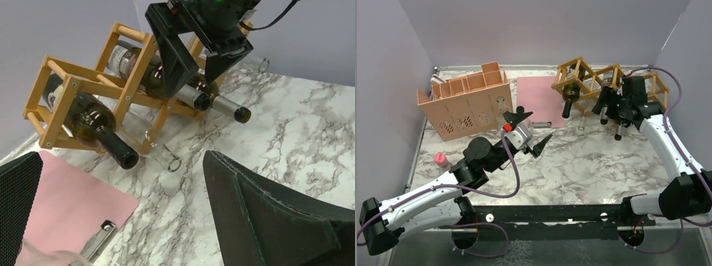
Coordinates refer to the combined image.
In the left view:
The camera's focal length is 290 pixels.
Measure the sideways offset of the wine rack at pixel (70, 79) from the jaws.
[1] left 8.7cm
[2] right 8.7cm
1
Would moving the gripper 10cm in its pointing direction leave it still before the wine rack at pixel (70, 79)?
[1] No
[2] Yes
2
